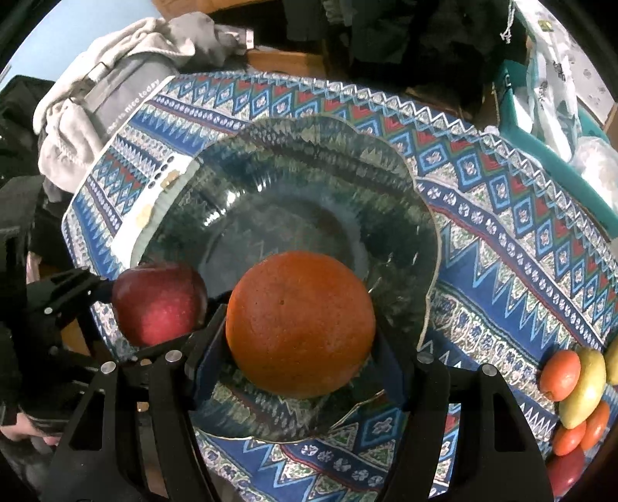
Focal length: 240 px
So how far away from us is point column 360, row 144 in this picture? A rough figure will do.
0.15 m
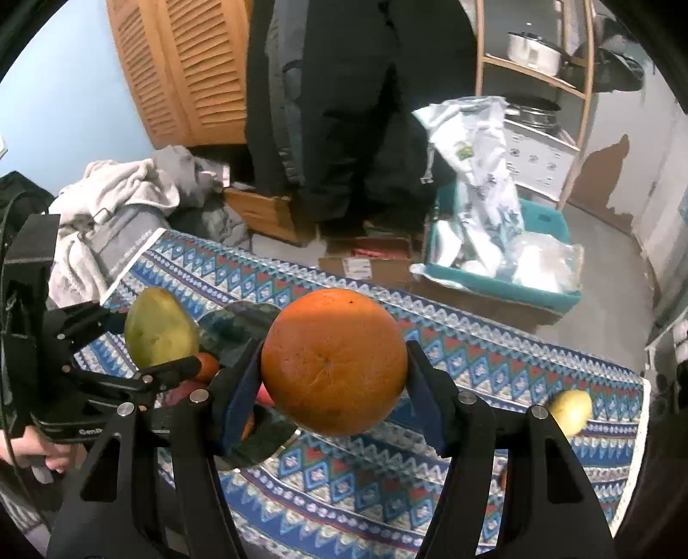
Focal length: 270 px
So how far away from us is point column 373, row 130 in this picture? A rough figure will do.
0.48 m
